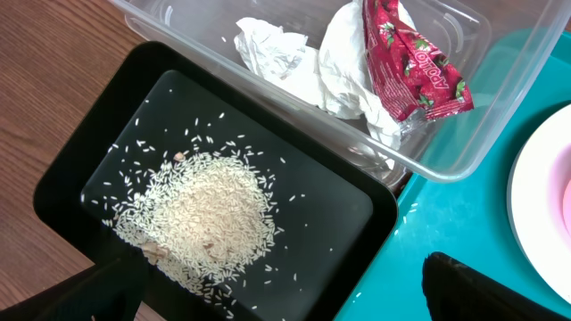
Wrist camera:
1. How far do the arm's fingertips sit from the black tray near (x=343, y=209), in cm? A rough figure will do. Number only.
18
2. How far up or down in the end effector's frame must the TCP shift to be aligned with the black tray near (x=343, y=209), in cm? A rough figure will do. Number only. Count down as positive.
8
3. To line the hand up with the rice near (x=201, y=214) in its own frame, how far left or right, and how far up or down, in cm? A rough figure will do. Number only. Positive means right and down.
-8, 9
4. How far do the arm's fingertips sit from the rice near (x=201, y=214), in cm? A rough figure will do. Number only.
20
